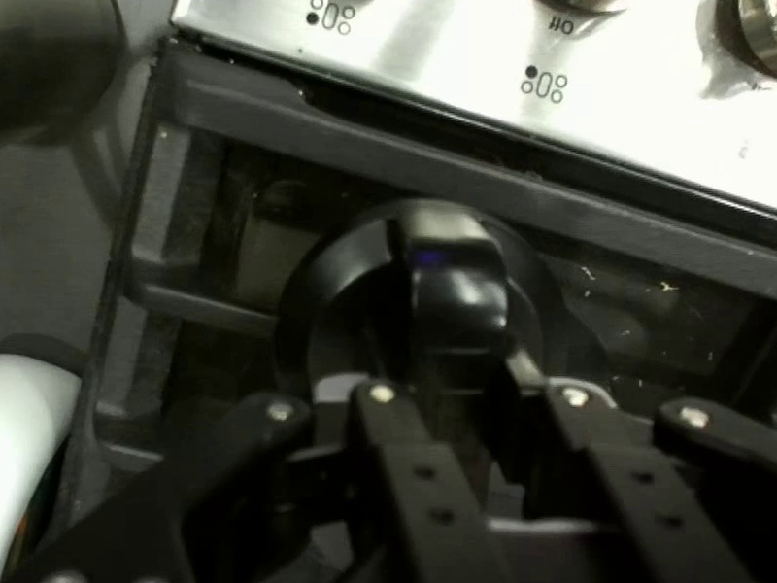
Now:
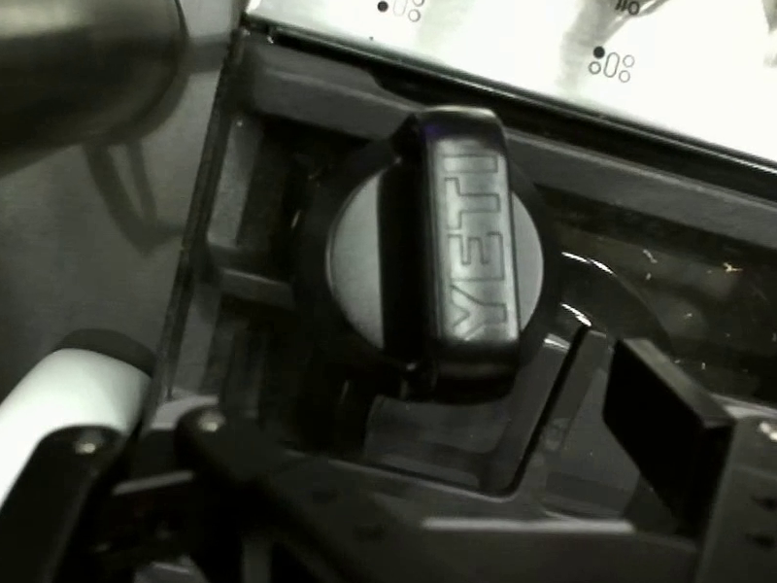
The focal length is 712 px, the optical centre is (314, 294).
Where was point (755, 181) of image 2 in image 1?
[685, 205]
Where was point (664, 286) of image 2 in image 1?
[605, 301]
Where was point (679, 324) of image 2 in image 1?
[617, 341]
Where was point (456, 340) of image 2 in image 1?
moved
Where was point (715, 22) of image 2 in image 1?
[649, 44]
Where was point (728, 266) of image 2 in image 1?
[666, 285]
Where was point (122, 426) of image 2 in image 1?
[48, 437]
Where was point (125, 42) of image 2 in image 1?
[44, 47]
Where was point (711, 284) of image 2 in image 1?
[649, 301]
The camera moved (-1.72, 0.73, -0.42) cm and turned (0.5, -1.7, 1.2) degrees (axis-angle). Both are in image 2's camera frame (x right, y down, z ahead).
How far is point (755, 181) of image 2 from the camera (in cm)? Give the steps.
In image 1: (685, 205)
Lens distortion: small
With the camera's turn undone = (685, 205) rotated by (-0.5, 1.7, -1.2) degrees = (710, 202)
Disparity in x = 710 - 755 = -45 px
Pixels from centre = 710 - 314 = 396 px
Depth = (focal length · move right - pixels from centre · move ahead) / disparity = (712 · (-1.72) - 396 · (-0.42)) / (-45) = (-1224.64 - (-166.32)) / (-45) = -1058.32 / (-45) = 23.5 cm
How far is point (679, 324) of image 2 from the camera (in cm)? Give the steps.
In image 1: (617, 341)
Lens distortion: small
With the camera's turn undone = (617, 341) rotated by (-0.5, 1.7, -1.2) degrees = (643, 341)
Disparity in x = 643 - 679 = -36 px
Pixels from centre = 643 - 314 = 329 px
Depth = (focal length · move right - pixels from centre · move ahead) / disparity = (712 · (-1.72) - 329 · (-0.42)) / (-36) = (-1224.64 - (-138.18)) / (-36) = -1086.46 / (-36) = 30.2 cm
